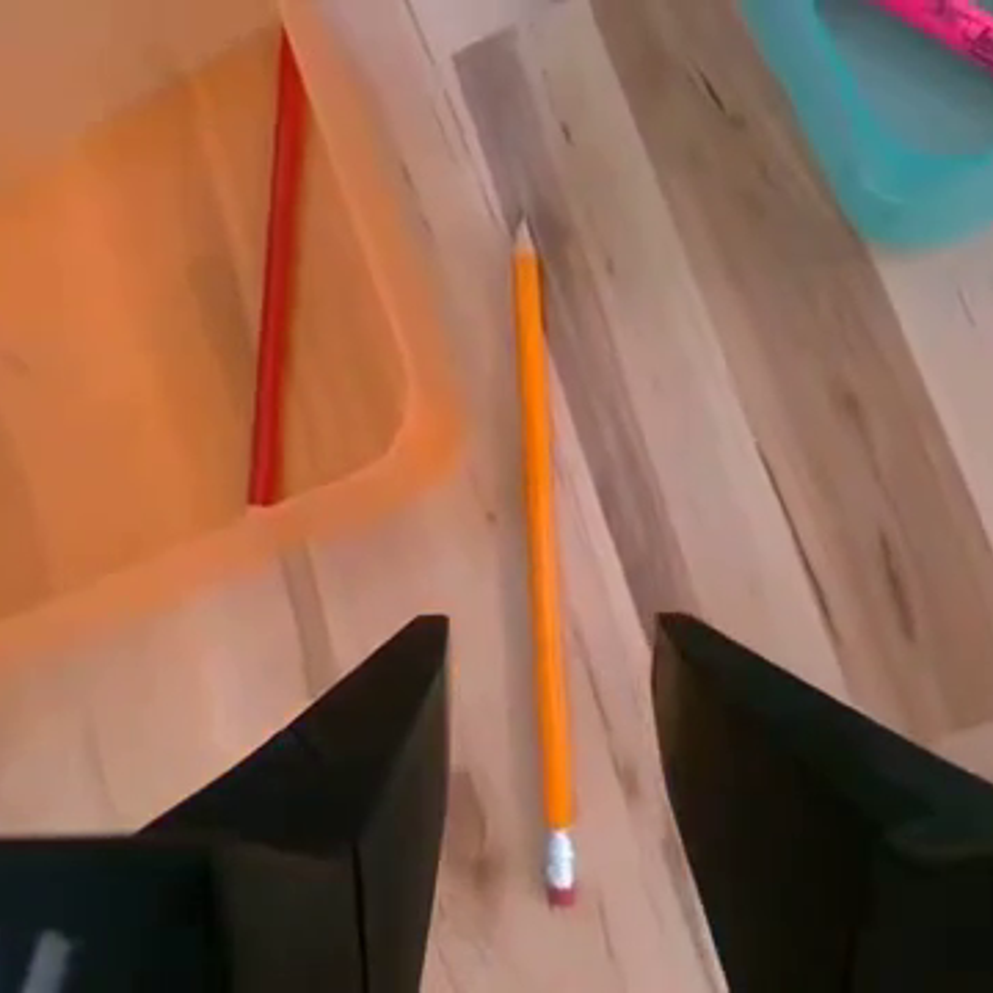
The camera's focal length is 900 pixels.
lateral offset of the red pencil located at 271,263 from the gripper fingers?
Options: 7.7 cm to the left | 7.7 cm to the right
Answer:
7.7 cm to the left
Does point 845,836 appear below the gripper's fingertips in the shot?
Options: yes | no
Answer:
yes
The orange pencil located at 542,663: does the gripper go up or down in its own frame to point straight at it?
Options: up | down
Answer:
down
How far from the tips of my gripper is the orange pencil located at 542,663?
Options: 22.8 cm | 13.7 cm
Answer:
13.7 cm
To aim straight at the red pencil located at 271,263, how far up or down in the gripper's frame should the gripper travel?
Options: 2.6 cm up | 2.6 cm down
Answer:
2.6 cm up
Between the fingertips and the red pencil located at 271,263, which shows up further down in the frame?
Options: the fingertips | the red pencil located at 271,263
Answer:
the fingertips
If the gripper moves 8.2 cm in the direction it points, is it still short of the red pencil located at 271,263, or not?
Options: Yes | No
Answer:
Yes
